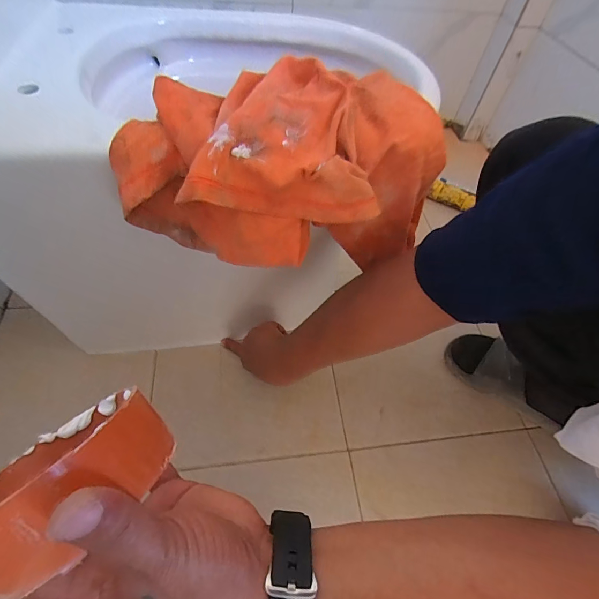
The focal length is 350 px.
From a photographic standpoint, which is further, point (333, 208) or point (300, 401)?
point (300, 401)

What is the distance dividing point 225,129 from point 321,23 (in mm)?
347

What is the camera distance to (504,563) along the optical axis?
0.628ft

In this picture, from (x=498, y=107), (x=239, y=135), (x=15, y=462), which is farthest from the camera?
(x=498, y=107)

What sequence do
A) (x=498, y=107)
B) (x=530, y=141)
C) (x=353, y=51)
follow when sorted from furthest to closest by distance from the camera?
(x=498, y=107), (x=353, y=51), (x=530, y=141)

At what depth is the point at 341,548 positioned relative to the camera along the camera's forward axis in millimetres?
200

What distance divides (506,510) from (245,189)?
0.57 meters

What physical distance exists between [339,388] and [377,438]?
96mm

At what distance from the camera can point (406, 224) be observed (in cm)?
34.8

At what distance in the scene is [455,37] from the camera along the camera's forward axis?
0.93m

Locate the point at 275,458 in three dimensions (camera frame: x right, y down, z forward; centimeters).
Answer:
(-3.6, 23.6, 51.5)

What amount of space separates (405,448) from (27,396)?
60.5cm

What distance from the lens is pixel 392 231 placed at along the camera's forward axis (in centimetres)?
35.4

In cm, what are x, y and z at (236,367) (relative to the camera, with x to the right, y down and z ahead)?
(-10.8, 11.6, 58.9)

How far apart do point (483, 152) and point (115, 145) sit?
44.31 inches

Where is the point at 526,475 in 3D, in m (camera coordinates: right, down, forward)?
(0.347, 0.270, 0.531)

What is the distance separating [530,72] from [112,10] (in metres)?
1.03

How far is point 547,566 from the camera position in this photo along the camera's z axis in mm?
189

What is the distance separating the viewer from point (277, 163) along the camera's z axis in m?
0.28

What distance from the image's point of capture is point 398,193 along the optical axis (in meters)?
0.32

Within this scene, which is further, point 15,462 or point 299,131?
point 299,131

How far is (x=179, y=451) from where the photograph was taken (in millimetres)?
510
